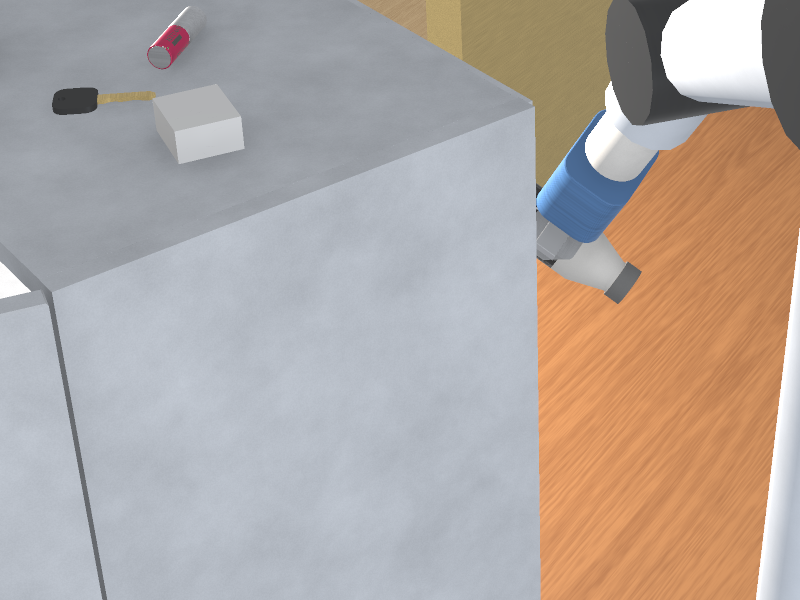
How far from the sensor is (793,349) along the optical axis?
92.5cm

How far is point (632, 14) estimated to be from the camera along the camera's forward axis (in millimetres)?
1181

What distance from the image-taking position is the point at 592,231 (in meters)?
1.33

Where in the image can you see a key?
(91, 99)

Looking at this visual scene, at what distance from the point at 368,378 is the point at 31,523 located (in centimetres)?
18.9

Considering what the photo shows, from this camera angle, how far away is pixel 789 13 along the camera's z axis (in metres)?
0.82

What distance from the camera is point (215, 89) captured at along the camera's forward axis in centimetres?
94.6

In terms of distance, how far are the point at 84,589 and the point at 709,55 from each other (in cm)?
44.1

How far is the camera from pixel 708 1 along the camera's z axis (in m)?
1.11

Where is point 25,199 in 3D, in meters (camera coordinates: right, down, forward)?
(-0.178, -0.048, 0.900)

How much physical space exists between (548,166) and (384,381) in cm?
247.6

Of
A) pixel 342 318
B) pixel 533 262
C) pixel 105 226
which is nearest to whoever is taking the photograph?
pixel 105 226

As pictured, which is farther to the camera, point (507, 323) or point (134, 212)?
point (507, 323)

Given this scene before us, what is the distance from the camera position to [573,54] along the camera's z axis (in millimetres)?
3379

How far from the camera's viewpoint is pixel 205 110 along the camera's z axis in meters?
0.93

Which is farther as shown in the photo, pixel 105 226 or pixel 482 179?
pixel 482 179

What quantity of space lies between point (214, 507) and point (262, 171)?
170 mm

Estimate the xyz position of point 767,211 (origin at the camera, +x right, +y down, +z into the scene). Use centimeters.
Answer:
(40.8, -9.8, 210.8)
